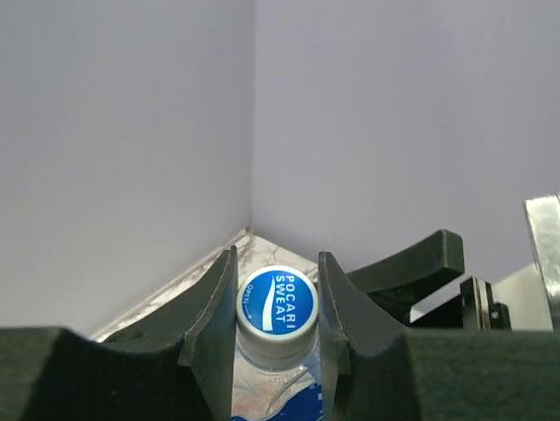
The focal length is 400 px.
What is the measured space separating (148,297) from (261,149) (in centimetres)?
44.9

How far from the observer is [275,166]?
1.024m

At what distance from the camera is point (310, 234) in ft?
3.442

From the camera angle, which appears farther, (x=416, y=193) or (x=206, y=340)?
(x=416, y=193)

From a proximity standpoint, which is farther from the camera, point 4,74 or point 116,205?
point 116,205

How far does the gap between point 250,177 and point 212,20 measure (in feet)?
1.378

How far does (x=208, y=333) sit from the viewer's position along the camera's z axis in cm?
8.2

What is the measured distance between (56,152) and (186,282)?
0.432 metres

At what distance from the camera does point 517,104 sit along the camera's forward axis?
0.651 metres

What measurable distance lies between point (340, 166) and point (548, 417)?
0.896 m

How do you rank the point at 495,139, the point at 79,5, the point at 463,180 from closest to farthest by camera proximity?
1. the point at 79,5
2. the point at 495,139
3. the point at 463,180

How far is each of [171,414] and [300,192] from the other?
0.957m

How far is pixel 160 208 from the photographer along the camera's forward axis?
835 mm

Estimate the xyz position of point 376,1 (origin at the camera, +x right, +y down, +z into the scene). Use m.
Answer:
(0.178, -0.384, 0.715)

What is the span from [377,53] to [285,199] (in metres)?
0.443

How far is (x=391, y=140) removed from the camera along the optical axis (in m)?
0.811

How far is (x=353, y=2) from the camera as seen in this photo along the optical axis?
74.1 centimetres

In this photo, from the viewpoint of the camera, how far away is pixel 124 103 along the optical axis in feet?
2.223

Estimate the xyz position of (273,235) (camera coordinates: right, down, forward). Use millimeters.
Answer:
(-18, 70, 1136)

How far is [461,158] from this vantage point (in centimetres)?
74.2

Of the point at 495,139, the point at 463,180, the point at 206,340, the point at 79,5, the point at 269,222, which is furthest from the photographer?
the point at 269,222

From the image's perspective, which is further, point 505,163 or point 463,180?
point 463,180

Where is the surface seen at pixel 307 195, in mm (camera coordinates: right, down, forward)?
(71, -37, 1003)
